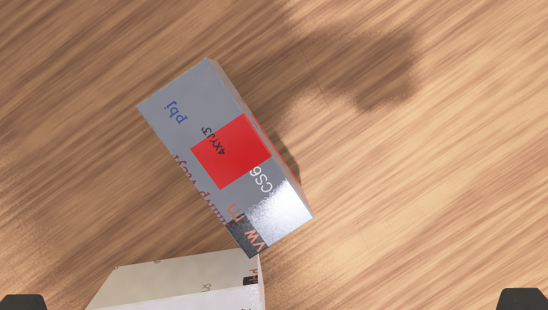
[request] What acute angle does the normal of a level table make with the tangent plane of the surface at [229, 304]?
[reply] Approximately 90 deg.
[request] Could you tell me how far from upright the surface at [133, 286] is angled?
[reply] Approximately 0 deg.
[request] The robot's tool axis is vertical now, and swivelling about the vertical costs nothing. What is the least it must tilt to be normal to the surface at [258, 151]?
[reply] Approximately 0 deg.
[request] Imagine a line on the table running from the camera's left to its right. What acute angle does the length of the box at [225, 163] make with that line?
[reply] Approximately 57 deg.
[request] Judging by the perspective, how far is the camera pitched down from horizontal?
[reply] Approximately 78 deg.
